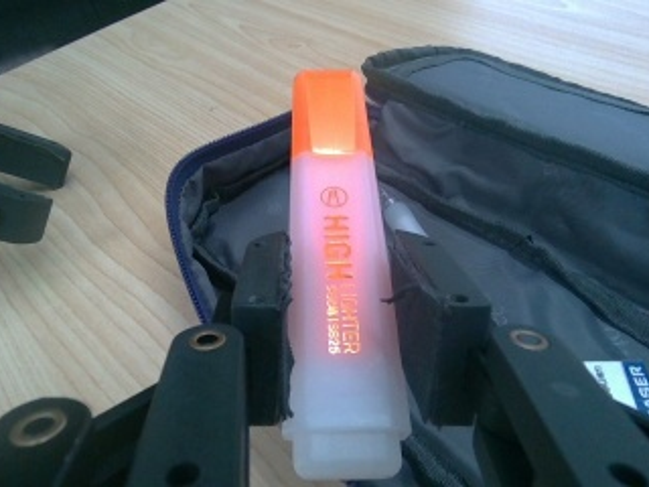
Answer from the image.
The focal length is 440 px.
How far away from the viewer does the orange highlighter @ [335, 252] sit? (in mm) 100 millimeters, roughly.
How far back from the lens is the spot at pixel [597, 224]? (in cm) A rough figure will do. Looks like 17 centimeters.
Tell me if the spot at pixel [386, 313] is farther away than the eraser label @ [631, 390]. No.
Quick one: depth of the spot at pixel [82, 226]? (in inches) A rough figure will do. Roughly 9 inches from the viewpoint.
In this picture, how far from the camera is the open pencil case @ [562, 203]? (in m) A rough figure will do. About 0.18 meters.
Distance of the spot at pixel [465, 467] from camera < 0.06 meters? No.
